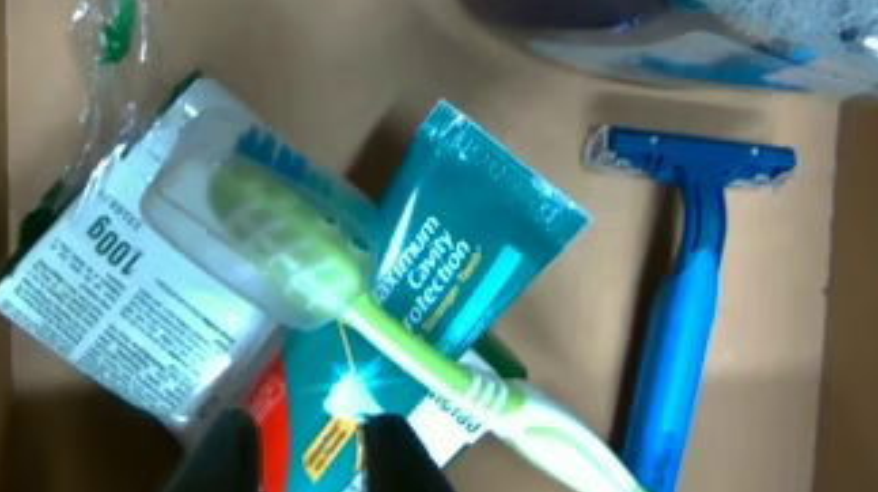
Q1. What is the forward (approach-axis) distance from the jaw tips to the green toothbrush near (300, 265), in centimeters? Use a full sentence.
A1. The axial distance from the jaws to the green toothbrush near (300, 265) is 4.6 cm.

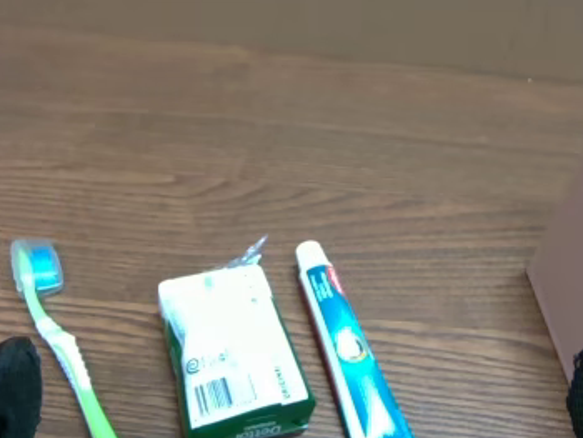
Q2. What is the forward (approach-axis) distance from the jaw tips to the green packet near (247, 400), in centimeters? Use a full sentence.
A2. The axial distance from the jaws to the green packet near (247, 400) is 9.3 cm.

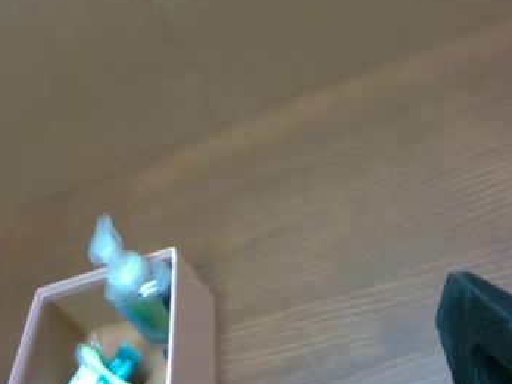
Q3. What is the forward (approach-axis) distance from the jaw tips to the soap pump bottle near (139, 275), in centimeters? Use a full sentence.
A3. The axial distance from the jaws to the soap pump bottle near (139, 275) is 31.3 cm.

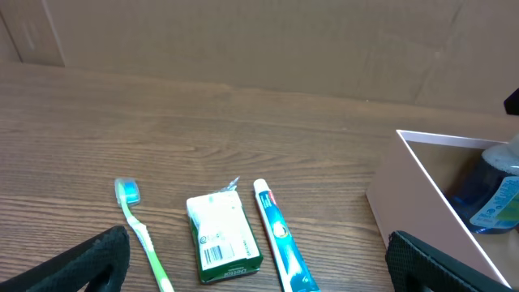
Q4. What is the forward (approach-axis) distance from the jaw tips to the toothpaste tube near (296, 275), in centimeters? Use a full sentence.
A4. The axial distance from the jaws to the toothpaste tube near (296, 275) is 9.2 cm.

